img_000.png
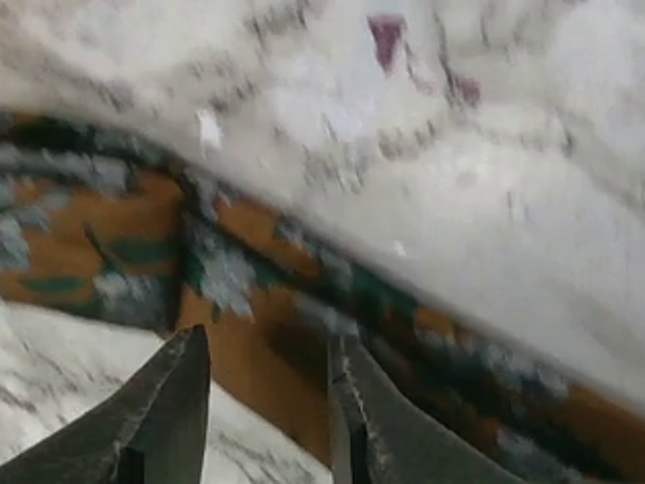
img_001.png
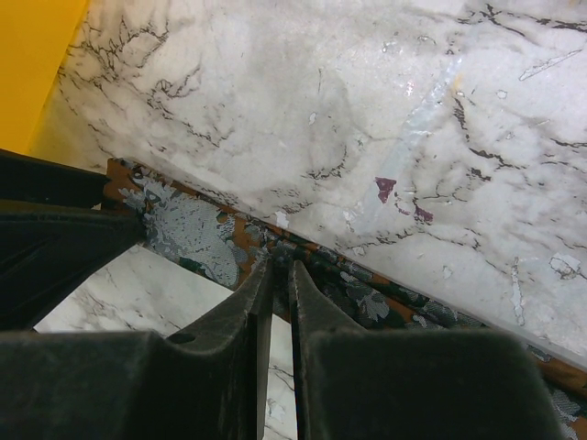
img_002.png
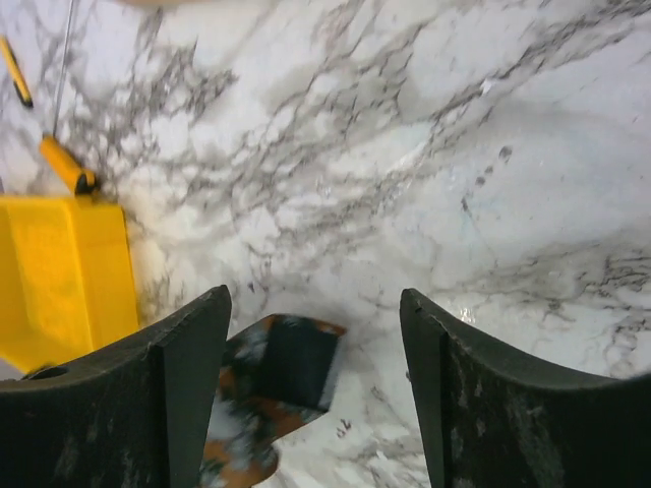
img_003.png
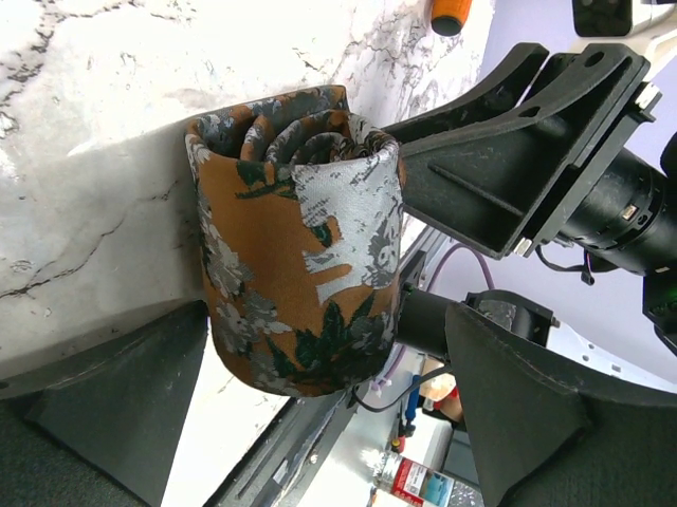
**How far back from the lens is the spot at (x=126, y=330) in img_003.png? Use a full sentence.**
The spot at (x=126, y=330) in img_003.png lies at roughly 123 mm from the camera.

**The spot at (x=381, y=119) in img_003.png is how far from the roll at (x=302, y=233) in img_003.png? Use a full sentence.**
The roll at (x=302, y=233) in img_003.png and the spot at (x=381, y=119) in img_003.png sit about 191 mm from each other.

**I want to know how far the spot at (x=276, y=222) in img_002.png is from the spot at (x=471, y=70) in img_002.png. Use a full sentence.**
The distance from the spot at (x=276, y=222) in img_002.png to the spot at (x=471, y=70) in img_002.png is 173 mm.

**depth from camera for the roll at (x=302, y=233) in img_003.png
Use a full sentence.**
The scene depth at the roll at (x=302, y=233) in img_003.png is 100 mm.

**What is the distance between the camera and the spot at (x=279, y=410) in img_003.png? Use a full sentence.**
The spot at (x=279, y=410) in img_003.png appears at a camera distance of 262 mm.

